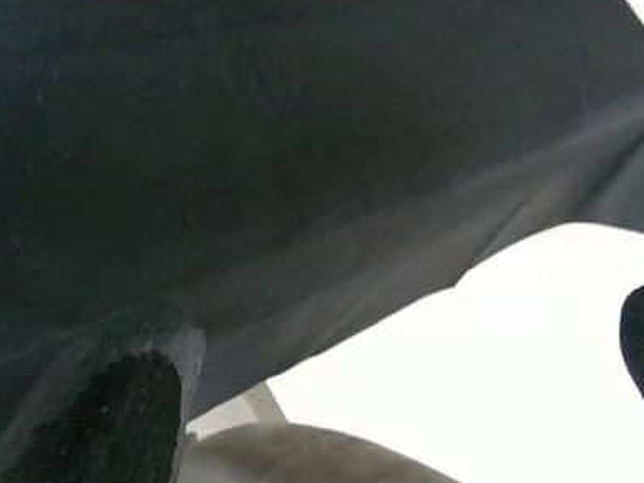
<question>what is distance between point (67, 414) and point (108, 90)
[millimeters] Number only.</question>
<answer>225</answer>
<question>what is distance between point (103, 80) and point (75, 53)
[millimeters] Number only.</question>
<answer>14</answer>
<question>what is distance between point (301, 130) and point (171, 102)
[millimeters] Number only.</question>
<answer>69</answer>
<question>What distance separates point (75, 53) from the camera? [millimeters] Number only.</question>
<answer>272</answer>
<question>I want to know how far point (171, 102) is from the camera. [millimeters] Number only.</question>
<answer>291</answer>
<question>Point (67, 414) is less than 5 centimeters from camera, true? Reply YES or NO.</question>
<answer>NO</answer>
